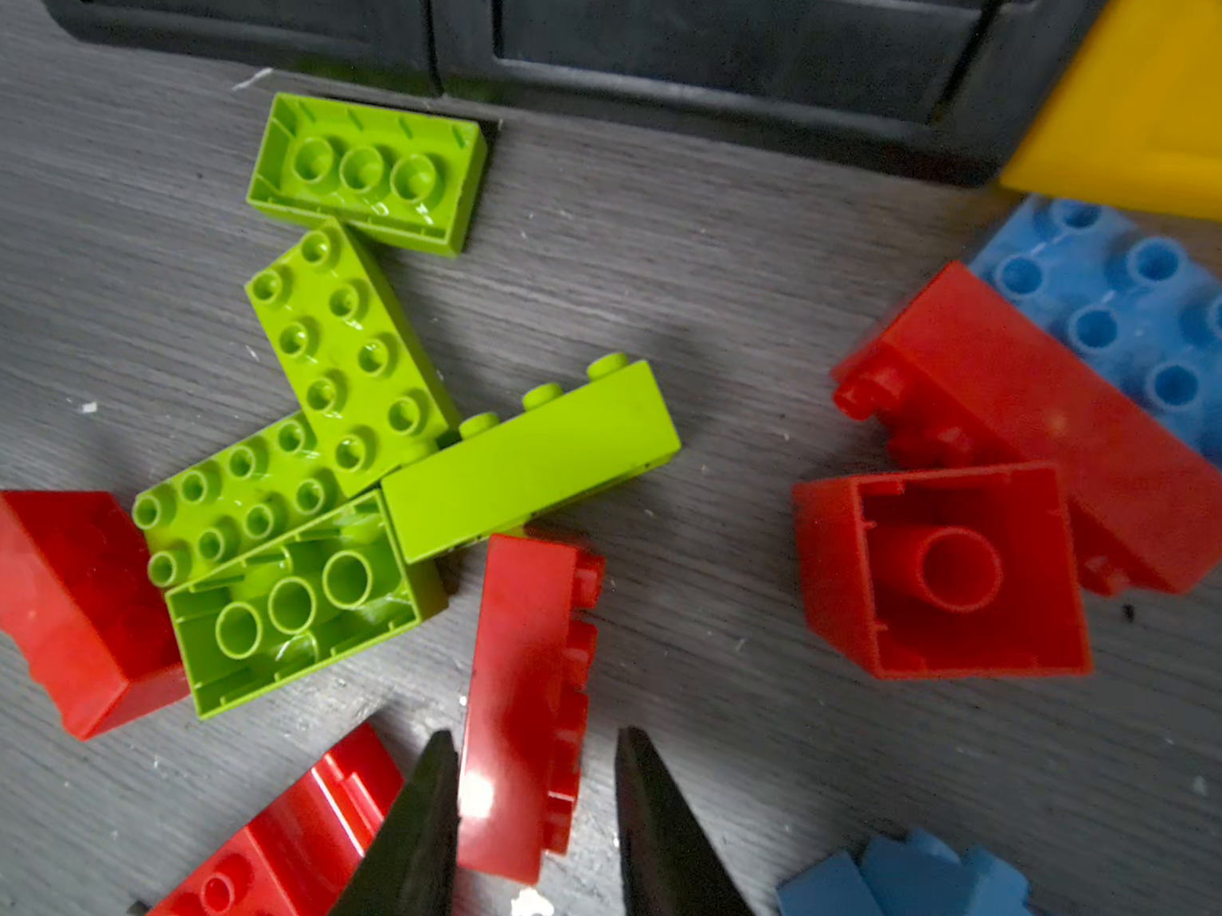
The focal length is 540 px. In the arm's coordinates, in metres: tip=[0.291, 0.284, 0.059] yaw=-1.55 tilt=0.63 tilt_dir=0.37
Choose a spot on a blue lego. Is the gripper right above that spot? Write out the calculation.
Blue lego: pixel (927, 887)
Spot straight below the gripper: (546, 737)
Error right in the picture ≈ 0.070 m
Error up in the picture ≈ -0.027 m
Picture right, in the arm's axes = (cos(yaw), sin(yaw)) = (cos(-1.55), sin(-1.55)) = (0.021, -1.000)
Picture up, in the arm's axes = (-sin(yaw), cos(yaw)) = (1.000, 0.021)
Move = error right × picture right + error up × picture up = 0.070 × (0.021, -1.000) + (-0.027) × (1.000, 0.021) = (-0.026, -0.071) m
New position = tip + move = (0.291, 0.284) + (-0.026, -0.071) = (0.265, 0.213) m
Distance to move = √((-0.026)² + (-0.071)²) = 0.076 m
Lined up (within 0.02 m)? 0.076 ≥ 0.02, so no
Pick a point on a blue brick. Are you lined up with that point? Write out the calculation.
Blue brick: pixel (825, 880)
Spot straight below the gripper: (546, 737)
Error right in the picture ≈ 0.055 m
Error up in the picture ≈ -0.036 m
Picture right, in the arm's axes = (cos(yaw), sin(yaw)) = (cos(-1.55), sin(-1.55)) = (0.021, -1.000)
Picture up, in the arm's axes = (-sin(yaw), cos(yaw)) = (1.000, 0.021)
Move = error right × picture right + error up × picture up = 0.055 × (0.021, -1.000) + (-0.036) × (1.000, 0.021) = (-0.035, -0.056) m
New position = tip + move = (0.291, 0.284) + (-0.035, -0.056) = (0.256, 0.228) m
Distance to move = √((-0.035)² + (-0.056)²) = 0.066 m
Lined up (within 0.02 m)? 0.066 ≥ 0.02, so no
